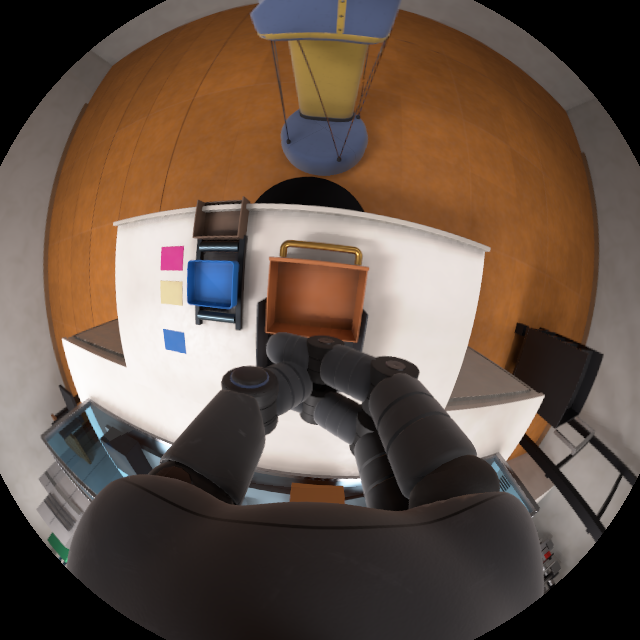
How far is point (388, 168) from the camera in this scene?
114.3 cm

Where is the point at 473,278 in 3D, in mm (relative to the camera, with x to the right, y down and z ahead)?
(441, -119, 496)

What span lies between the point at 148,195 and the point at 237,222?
161.7 centimetres

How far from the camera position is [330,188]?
3.915 feet

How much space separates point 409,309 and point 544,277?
7.294 ft

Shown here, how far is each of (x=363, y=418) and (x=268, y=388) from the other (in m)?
0.049

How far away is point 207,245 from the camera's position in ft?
1.504

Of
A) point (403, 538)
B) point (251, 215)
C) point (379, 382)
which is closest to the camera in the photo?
point (403, 538)

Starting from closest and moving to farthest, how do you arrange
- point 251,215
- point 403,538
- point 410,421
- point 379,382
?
point 403,538 → point 410,421 → point 379,382 → point 251,215

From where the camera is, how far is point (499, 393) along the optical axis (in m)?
0.681

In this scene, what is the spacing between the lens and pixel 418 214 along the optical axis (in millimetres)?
1220

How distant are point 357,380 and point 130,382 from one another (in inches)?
38.09

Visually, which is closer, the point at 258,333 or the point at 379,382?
the point at 379,382

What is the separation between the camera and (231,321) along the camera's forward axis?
506 millimetres

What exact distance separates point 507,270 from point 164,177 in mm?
2944

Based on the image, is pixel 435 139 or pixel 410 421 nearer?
pixel 410 421

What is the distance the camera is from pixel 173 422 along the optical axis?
0.639 metres

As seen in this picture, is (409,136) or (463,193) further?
(463,193)

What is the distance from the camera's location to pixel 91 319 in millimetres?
1431

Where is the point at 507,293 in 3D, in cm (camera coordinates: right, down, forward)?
(161.7, -22.8, 133.4)

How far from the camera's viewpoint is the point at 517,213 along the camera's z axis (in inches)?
45.28

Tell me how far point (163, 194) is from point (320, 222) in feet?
5.306

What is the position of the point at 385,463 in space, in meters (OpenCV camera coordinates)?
(0.026, 0.057, 0.069)
